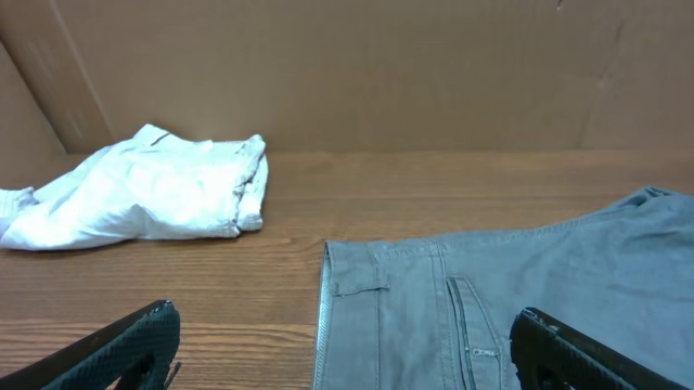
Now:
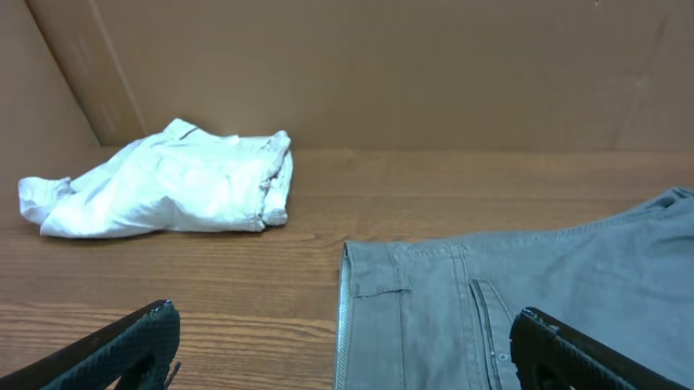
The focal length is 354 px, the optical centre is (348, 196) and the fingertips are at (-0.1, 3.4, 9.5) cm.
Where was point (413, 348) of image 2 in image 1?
[389, 344]
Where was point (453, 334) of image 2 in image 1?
[429, 330]
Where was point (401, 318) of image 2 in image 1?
[379, 315]
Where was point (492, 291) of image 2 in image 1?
[469, 289]
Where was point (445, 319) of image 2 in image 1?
[421, 315]
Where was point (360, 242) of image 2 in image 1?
[341, 241]
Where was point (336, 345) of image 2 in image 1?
[314, 346]
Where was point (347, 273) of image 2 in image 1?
[328, 272]
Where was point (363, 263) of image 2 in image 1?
[344, 263]
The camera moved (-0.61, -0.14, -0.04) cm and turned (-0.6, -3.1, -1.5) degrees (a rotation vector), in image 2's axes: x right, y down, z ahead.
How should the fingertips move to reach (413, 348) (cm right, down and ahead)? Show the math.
In image 1: (389, 344)
Lens distortion: small
Corrected for the turn = (389, 344) rotated by (0.6, 3.1, 1.5) degrees = (404, 342)
Disparity in x = 404 − 413 = -9 px, too small to triangulate
Depth by eye ≈ 26.7 cm
Right of the camera ≈ 5.0 cm
Down from the camera ≈ 11.6 cm
From the fingertips = (right, down, depth) − fingertips = (5.0, 11.6, 26.7) − (-0.1, 3.4, 9.5) = (5.1, 8.2, 17.2) cm
Between the fingers? no
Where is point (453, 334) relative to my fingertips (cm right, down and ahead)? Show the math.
In image 1: (429, 330)
Lens distortion: small
Corrected for the turn = (429, 330) rotated by (0.6, 3.1, 1.5) degrees = (446, 330)
Disparity in x = 446 − 453 = -7 px, too small to triangulate
Depth by eye ≈ 26.9 cm
Right of the camera ≈ 8.1 cm
Down from the camera ≈ 10.6 cm
From the fingertips = (right, down, depth) − fingertips = (8.1, 10.6, 26.9) − (-0.1, 3.4, 9.5) = (8.2, 7.2, 17.4) cm
Between the fingers? no
